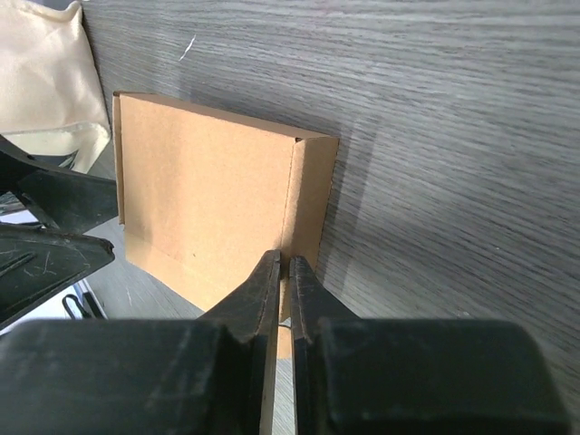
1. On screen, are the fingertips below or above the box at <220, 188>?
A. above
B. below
B
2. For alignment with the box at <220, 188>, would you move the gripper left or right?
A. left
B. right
A
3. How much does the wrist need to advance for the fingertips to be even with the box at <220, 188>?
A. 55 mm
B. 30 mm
B
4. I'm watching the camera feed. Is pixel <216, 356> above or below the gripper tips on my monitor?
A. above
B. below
B
